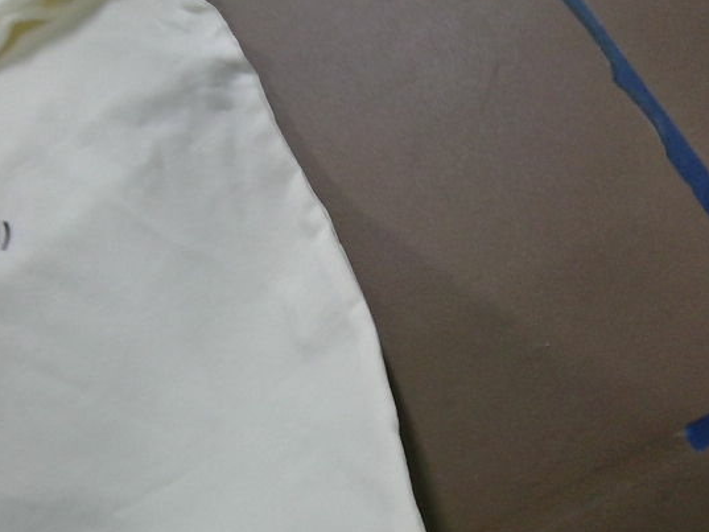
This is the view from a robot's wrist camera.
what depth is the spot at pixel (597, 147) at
Approx. 27.4 centimeters
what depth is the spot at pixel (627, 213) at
Approx. 26.4 centimeters
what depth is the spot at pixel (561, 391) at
Approx. 25.5 centimeters
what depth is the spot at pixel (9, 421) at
Approx. 31.6 centimeters
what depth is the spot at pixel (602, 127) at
Approx. 27.5 centimeters
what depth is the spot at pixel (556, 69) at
Approx. 28.6 centimeters
